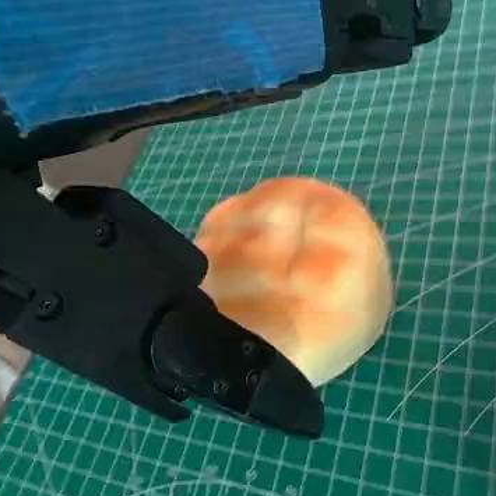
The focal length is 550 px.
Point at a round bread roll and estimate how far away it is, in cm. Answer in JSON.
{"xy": [295, 250], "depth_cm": 17.6}
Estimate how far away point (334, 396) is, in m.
0.189
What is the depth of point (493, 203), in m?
0.210
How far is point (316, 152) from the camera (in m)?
0.261
